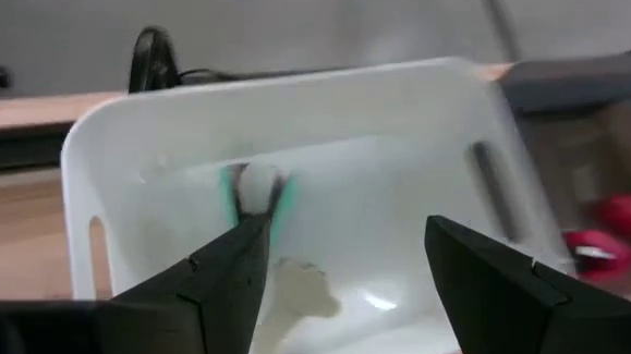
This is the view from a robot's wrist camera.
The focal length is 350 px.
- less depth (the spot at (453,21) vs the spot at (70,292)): The spot at (70,292)
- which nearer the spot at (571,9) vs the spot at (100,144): The spot at (100,144)
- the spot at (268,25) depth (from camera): 1286 mm
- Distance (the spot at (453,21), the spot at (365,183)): 1514 mm
